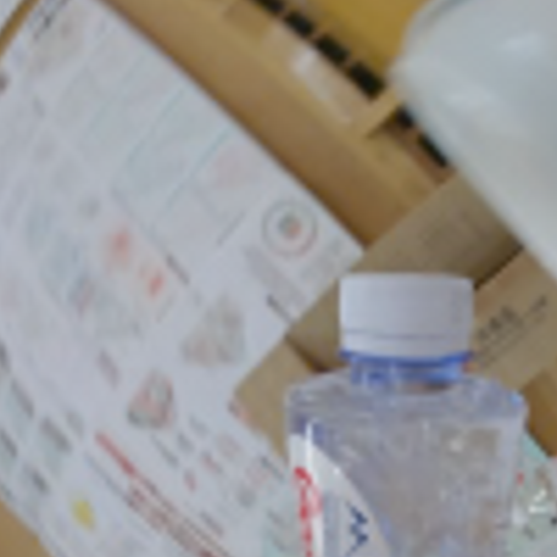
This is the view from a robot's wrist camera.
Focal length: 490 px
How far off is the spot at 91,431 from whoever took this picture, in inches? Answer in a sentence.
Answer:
The estimated depth of the spot at 91,431 from the camera is 37 inches.
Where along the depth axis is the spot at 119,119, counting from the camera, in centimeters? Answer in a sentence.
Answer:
From where the picture was taken, the spot at 119,119 is about 81 centimeters away.
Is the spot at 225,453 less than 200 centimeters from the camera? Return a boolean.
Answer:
true
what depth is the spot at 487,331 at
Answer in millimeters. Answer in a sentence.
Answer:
The estimated depth of the spot at 487,331 from the camera is 458 millimeters.
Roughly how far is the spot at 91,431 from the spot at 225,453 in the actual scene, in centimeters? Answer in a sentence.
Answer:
The spot at 91,431 and the spot at 225,453 sit about 33 centimeters from each other.
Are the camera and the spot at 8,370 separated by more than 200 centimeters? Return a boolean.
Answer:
false
